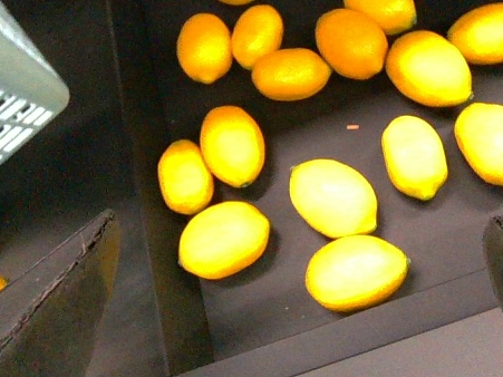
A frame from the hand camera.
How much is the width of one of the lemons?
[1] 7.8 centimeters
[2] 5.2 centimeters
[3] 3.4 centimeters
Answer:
1
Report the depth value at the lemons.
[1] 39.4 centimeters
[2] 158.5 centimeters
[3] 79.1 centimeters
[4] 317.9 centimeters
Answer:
1
